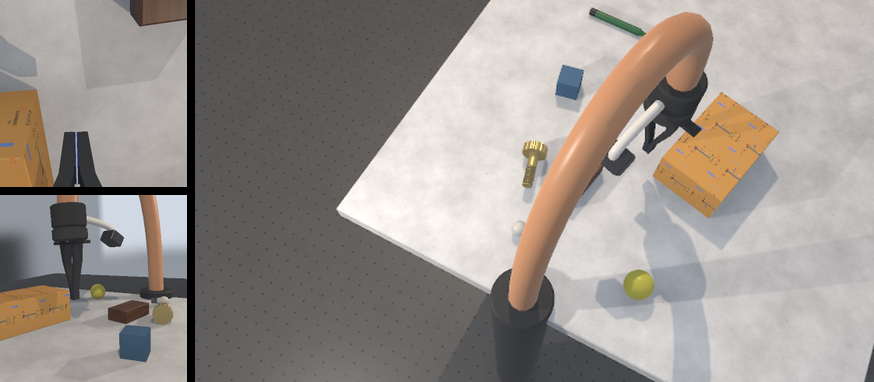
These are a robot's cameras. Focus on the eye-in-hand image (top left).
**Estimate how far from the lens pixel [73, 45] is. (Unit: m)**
0.162

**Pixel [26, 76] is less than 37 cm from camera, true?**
yes

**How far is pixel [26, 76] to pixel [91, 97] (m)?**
0.049

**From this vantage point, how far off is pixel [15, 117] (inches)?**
6.0

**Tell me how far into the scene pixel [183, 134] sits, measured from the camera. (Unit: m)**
0.214

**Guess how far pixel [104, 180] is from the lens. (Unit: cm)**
23.9

